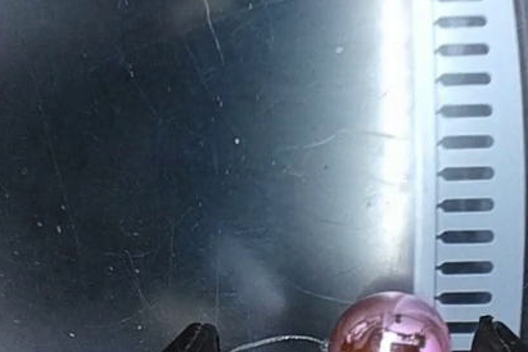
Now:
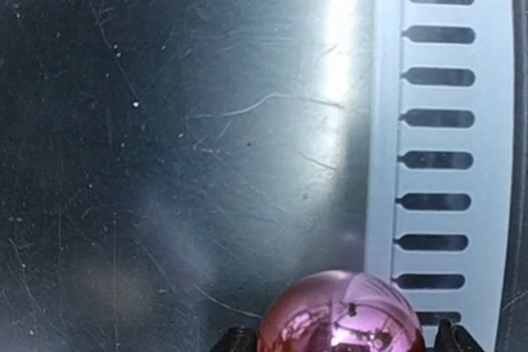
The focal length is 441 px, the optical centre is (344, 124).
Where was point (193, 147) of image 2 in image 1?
[283, 171]
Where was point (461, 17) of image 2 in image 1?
[480, 64]
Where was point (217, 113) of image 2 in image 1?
[301, 146]
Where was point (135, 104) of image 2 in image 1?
[236, 141]
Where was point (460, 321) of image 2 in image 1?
[491, 299]
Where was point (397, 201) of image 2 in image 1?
[438, 205]
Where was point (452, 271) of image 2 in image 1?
[483, 258]
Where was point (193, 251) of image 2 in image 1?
[283, 250]
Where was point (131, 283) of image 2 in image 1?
[231, 279]
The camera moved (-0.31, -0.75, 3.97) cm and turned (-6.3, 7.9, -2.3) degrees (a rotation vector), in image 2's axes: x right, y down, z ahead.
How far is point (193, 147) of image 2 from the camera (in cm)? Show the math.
Match in image 1: (283, 171)
Lens distortion: too large to triangulate
Estimated depth ≈ 11.4 cm
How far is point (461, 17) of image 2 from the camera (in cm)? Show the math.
Match in image 1: (480, 64)
Lens distortion: too large to triangulate
Estimated depth ≈ 11.2 cm
